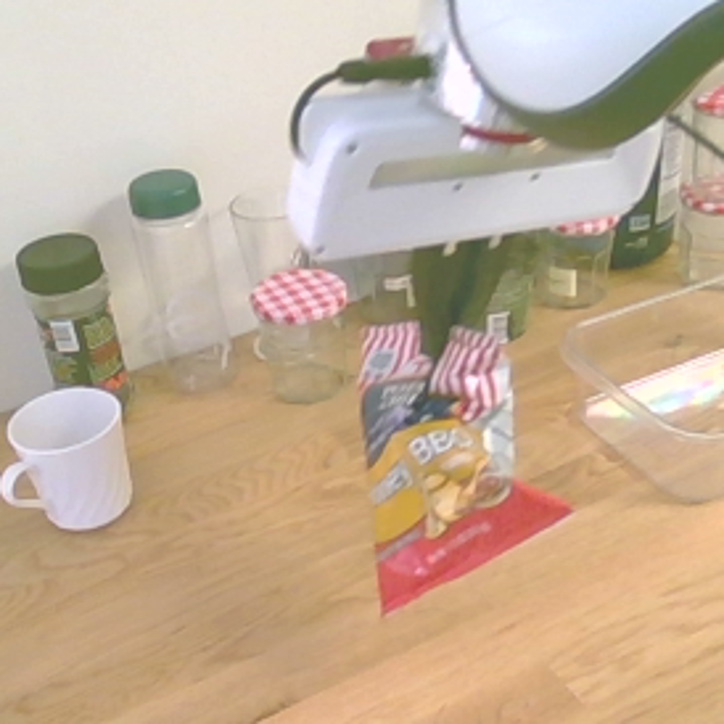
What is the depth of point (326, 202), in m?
0.496
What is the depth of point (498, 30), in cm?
34.0
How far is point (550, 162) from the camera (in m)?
0.539
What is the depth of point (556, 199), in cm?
55.5
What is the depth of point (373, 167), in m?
0.496
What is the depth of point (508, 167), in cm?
53.0
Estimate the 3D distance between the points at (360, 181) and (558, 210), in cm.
12.4
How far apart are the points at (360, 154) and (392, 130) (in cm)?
1.8
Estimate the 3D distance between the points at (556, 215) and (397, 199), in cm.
10.0
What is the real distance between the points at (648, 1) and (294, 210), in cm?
23.8
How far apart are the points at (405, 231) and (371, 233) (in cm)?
1.9
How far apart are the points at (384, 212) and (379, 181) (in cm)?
1.7
